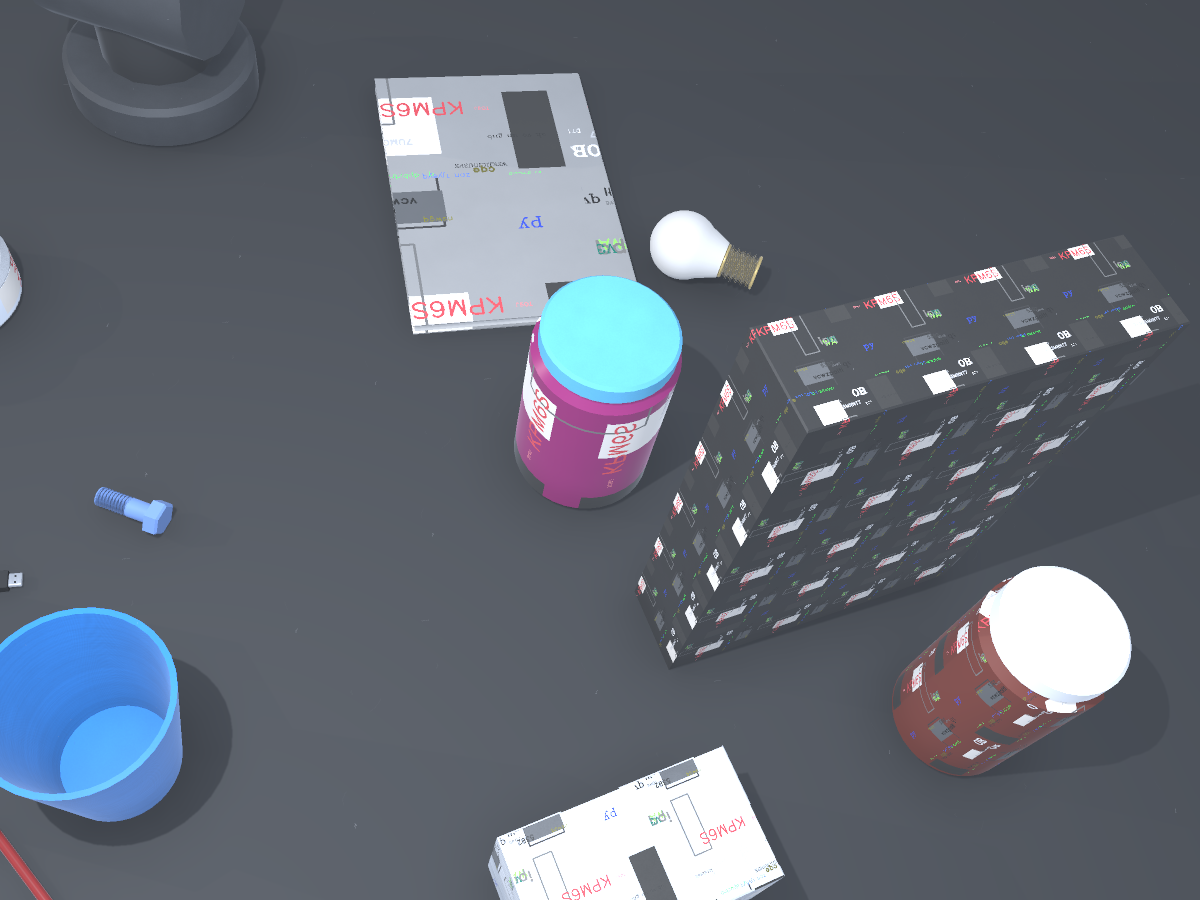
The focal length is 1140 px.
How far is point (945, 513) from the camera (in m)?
0.62
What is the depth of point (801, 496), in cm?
50.6
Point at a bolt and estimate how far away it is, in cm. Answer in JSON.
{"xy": [136, 509], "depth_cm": 66.4}
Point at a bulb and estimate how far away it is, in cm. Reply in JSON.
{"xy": [698, 250], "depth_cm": 79.8}
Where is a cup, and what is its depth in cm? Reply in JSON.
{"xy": [89, 714], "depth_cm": 61.0}
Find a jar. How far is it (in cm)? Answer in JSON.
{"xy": [1011, 671], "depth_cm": 56.2}
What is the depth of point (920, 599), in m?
0.73
